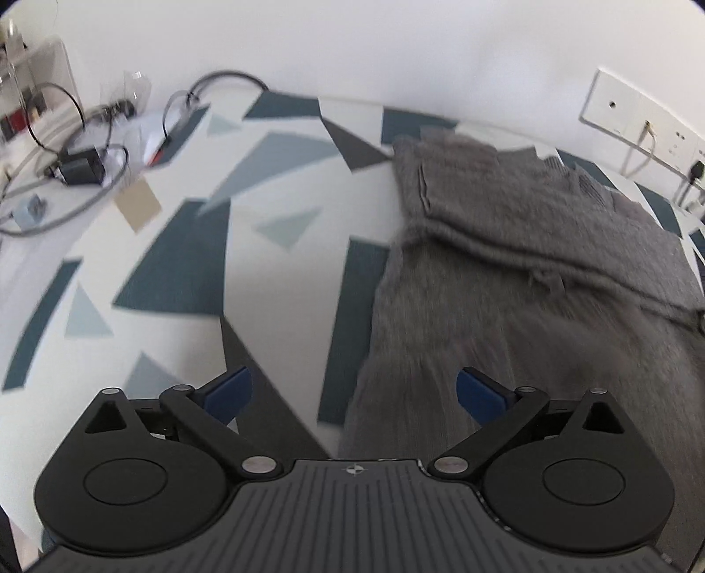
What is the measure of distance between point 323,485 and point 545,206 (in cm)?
30.1

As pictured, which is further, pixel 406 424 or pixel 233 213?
pixel 233 213

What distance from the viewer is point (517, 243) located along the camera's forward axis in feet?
0.77

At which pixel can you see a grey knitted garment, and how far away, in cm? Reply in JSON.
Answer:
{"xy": [521, 264], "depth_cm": 22.8}

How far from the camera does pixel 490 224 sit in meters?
0.24

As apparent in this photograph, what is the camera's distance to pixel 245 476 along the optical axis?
0.183ft

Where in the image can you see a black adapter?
(82, 161)

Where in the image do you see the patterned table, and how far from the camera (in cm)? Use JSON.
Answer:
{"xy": [281, 282], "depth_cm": 23.1}

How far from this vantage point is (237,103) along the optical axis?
1.279 ft

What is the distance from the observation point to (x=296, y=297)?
224 millimetres

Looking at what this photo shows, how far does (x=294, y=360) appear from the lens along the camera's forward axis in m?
0.20

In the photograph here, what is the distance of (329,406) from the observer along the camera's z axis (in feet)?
0.60

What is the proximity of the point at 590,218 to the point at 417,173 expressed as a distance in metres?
0.18

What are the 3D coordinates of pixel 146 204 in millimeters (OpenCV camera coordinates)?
(-215, -88, 281)

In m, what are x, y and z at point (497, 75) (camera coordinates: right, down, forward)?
(0.193, -0.287, 0.340)

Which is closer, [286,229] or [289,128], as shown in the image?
[286,229]

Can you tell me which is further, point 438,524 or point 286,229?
point 286,229

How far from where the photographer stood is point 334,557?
0.04m

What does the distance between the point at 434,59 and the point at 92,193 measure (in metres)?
0.48

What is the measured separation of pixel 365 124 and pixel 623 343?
365 millimetres
